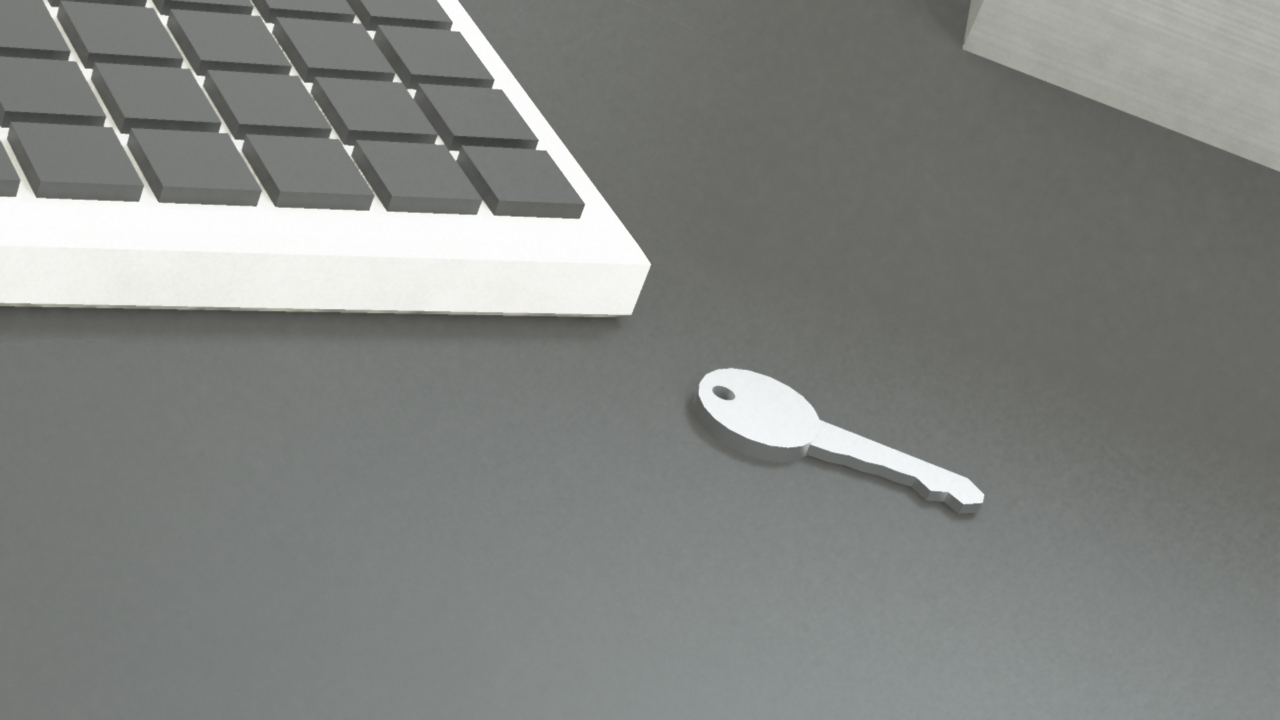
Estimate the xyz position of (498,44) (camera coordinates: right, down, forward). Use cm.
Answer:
(-2.7, -5.9, 55.0)

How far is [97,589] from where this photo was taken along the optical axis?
380mm

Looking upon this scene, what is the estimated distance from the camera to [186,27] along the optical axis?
1.569ft

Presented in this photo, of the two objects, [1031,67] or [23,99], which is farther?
[1031,67]

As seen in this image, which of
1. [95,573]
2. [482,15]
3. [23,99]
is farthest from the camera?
[482,15]

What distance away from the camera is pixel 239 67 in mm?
475

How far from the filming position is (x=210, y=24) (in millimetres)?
482

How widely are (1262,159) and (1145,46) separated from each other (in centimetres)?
3.6

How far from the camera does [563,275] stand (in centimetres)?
46.7

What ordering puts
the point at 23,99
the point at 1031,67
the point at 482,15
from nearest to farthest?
the point at 23,99 < the point at 482,15 < the point at 1031,67

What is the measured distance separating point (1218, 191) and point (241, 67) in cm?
22.5

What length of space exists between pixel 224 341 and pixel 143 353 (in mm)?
14

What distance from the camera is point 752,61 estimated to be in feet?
1.907

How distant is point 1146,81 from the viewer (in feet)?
2.027

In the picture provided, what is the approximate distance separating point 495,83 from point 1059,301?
0.114m

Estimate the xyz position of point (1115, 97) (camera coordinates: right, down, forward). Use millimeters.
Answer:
(101, -56, 621)

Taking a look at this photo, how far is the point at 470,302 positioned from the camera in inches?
18.20

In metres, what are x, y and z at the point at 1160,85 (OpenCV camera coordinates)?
(0.110, -0.058, 0.618)

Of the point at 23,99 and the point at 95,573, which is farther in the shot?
the point at 23,99

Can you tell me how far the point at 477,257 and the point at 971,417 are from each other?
92 millimetres

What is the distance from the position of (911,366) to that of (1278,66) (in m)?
0.155

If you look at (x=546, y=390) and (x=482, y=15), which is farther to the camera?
(x=482, y=15)

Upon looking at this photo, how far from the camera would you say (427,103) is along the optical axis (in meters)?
0.486
